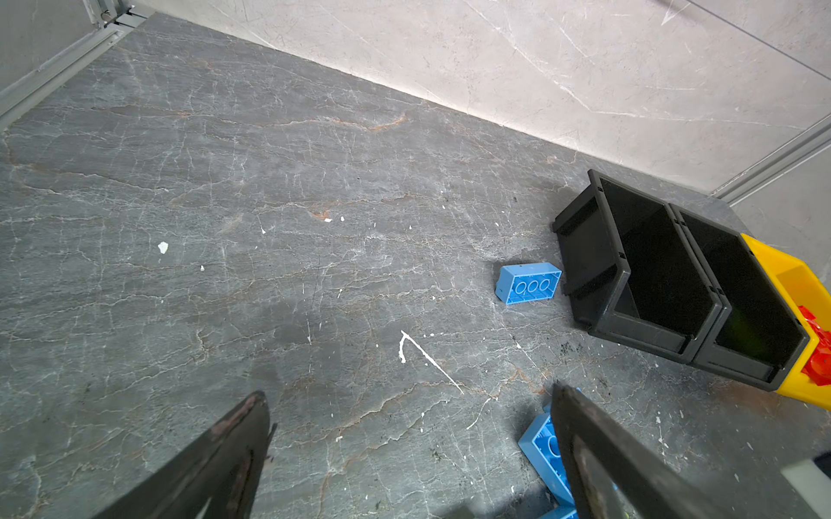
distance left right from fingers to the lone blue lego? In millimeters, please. About 118 millimeters right, I think.
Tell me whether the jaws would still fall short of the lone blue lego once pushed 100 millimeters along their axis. Yep
